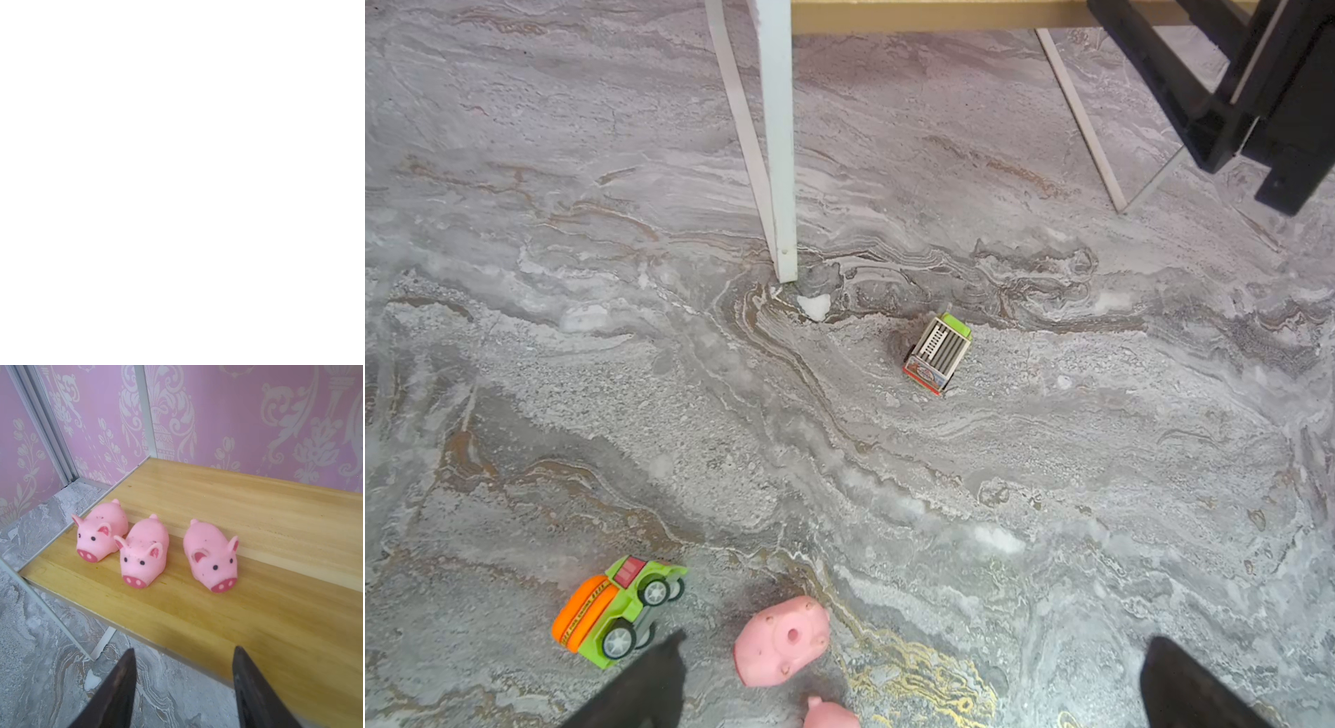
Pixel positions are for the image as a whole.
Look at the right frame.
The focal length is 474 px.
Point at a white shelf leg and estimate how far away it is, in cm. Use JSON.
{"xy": [782, 162], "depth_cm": 21.6}
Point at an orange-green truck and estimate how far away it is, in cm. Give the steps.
Position in the image: (614, 613)
Opposite edges: (585, 582), (655, 627)
Span in pixels = √((655 − 585)² + (627 − 582)²) = 83 px
True span ≈ 3.7 cm
Distance from the camera = focal length × true span ÷ span in pixels = 474 × 3.7 ÷ 83 = 21.1 cm
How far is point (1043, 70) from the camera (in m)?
0.425
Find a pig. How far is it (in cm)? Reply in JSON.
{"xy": [782, 641], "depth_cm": 22.3}
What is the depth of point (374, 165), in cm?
26.8
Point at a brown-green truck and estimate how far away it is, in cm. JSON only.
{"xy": [936, 352], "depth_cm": 27.7}
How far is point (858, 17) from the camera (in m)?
0.173
